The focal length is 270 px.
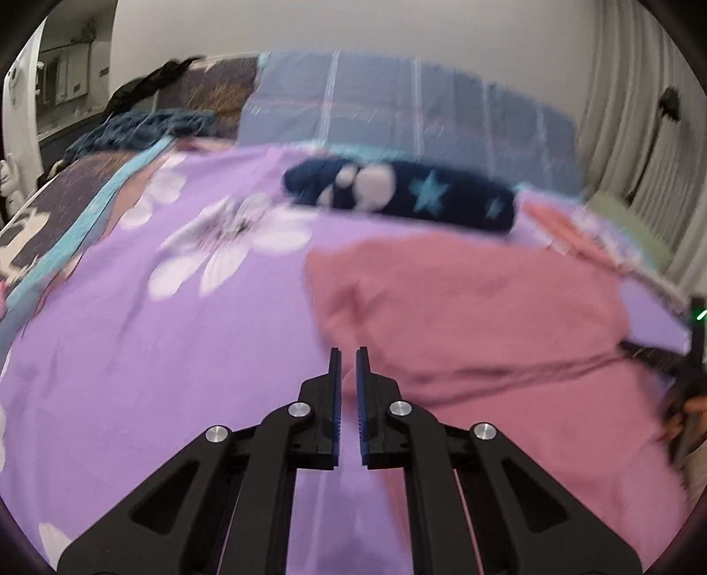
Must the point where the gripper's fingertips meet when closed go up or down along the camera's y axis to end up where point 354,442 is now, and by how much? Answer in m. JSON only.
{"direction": "down", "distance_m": 0.057}

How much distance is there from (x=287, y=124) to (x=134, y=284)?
2.271ft

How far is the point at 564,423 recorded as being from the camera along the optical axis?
145 mm

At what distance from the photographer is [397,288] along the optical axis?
9.38 inches

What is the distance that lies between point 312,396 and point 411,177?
0.35 meters

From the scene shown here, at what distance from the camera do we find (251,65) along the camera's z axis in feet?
2.38

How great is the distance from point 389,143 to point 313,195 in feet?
1.67

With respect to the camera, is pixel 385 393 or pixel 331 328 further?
pixel 331 328

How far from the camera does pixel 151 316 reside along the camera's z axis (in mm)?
214

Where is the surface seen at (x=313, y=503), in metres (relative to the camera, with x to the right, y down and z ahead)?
(-0.020, 0.119, 0.114)

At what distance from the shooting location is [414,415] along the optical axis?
0.07m

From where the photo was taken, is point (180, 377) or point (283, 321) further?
point (283, 321)

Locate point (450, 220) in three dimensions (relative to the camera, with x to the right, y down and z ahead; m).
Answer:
(0.140, -0.094, 0.357)

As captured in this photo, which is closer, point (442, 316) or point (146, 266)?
point (442, 316)

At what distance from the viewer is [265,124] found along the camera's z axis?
0.70m

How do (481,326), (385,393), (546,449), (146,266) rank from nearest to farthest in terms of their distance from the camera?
1. (385,393)
2. (546,449)
3. (481,326)
4. (146,266)

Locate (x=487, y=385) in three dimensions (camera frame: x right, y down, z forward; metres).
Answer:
(0.101, 0.073, 0.173)

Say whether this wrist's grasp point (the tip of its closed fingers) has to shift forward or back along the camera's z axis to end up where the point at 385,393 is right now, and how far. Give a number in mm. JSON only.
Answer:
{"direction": "back", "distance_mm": 47}

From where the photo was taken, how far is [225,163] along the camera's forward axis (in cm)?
46.9

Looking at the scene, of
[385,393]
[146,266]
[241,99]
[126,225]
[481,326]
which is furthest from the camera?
[241,99]

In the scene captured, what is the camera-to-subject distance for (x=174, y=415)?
0.463ft

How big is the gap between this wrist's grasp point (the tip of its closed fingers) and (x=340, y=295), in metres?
0.09

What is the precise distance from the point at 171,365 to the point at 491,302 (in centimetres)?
29.0

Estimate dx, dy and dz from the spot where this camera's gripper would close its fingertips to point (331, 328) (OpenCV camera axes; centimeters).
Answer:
(-1.4, -0.5, 6.8)

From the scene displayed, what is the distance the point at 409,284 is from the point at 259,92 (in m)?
0.88

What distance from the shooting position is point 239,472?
0.06 meters

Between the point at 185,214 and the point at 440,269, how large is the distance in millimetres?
371
